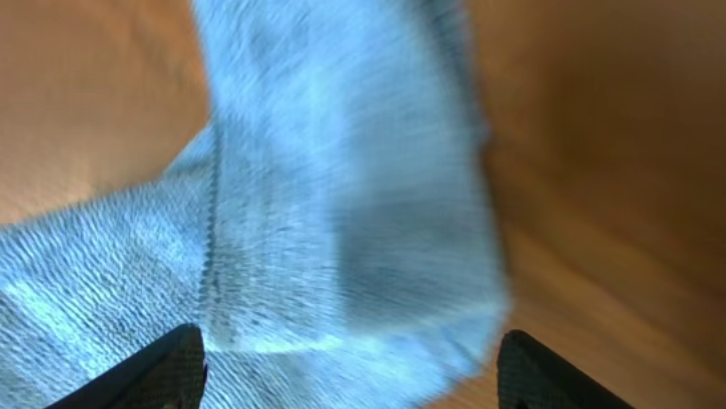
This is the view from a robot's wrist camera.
Determine whether point [24, 287] is positioned at a distance of less than 11 inches from the camera.
(A) Yes (B) No
Answer:
A
What's the as-the-crow-flies distance from point [615, 44] to point [231, 128]?
(A) 7.3 inches (B) 13.3 inches
Answer:
A
Estimate how far from the lens point [664, 185] is.
(A) 3.8 inches (B) 18.2 inches (C) 8.4 inches
Answer:
C
Find the depth of point [179, 217].
(A) 31.1 inches (B) 15.1 inches (C) 3.5 inches (D) 7.3 inches
Answer:
D
What's the as-the-crow-flies distance from point [700, 245] to point [702, 283]?
Answer:
0.8 inches
Tell me if point [231, 128] is beyond 10 inches from the camera.
(A) No (B) Yes
Answer:
A
What's the camera depth reading for point [615, 44]?
(A) 8.2 inches (B) 1.7 inches (C) 17.8 inches (D) 3.8 inches
Answer:
A
